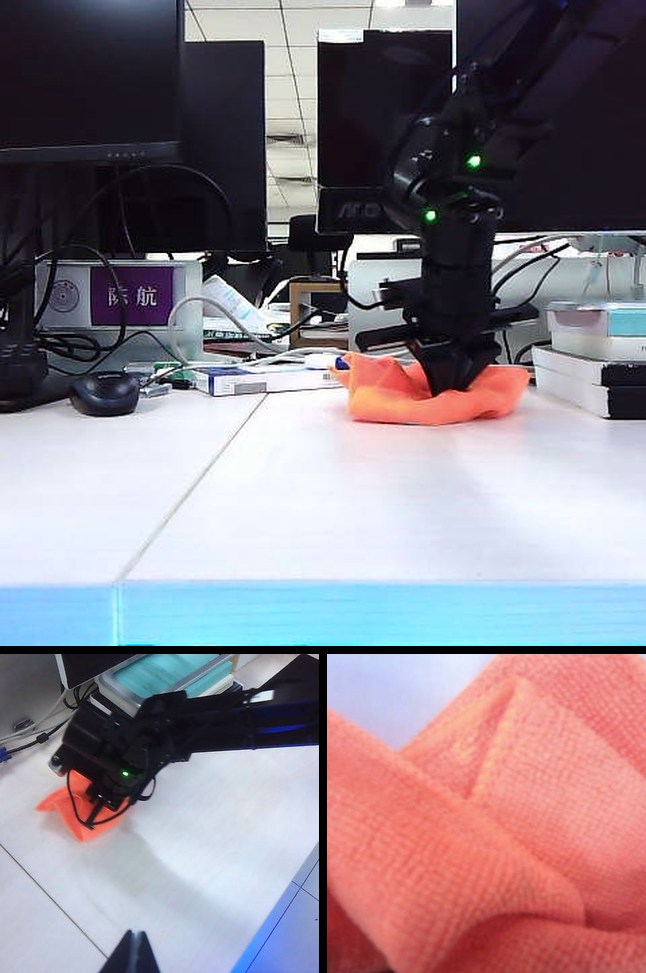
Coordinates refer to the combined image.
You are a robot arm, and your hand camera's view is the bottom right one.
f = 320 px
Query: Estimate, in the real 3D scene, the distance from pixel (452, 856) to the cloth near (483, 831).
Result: It comes to 1.4 centimeters.
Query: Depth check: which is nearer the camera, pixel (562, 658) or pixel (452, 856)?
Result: Pixel (452, 856).
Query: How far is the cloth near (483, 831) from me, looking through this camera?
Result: The cloth near (483, 831) sits about 8.8 centimeters away.
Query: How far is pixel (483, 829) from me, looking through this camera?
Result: 8.9 centimeters or so.
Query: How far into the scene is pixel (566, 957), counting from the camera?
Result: About 7.3 centimeters from the camera.
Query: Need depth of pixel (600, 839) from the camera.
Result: It's 10.0 centimeters away.
